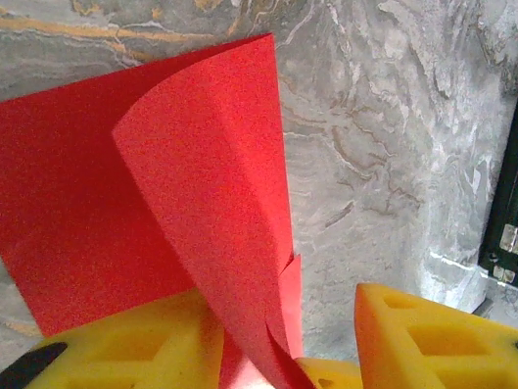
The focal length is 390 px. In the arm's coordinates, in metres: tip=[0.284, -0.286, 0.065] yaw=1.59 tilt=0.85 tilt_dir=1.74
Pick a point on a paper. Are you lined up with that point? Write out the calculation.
Paper: at (211, 180)
Where the gripper would land, going straight down: (172, 236)
Error right in the picture ~ 0.005 m
Error up in the picture ~ 0.023 m
Picture right, in the arm's axes = (cos(yaw), sin(yaw)) = (cos(1.59), sin(1.59)) = (-0.019, 1.000)
Picture up, in the arm's axes = (-sin(yaw), cos(yaw)) = (-1.000, -0.019)
Move = error right * picture right + error up * picture up = 0.005 * (-0.019, 1.000) + 0.023 * (-1.000, -0.019) = (-0.023, 0.005) m
New position = tip + move = (0.284, -0.286) + (-0.023, 0.005) = (0.261, -0.281) m
Length of the move = sqrt((-0.023)**2 + 0.005**2) = 0.024 m
Lined up (within 0.02 m)? 0.024 >= 0.02, so no
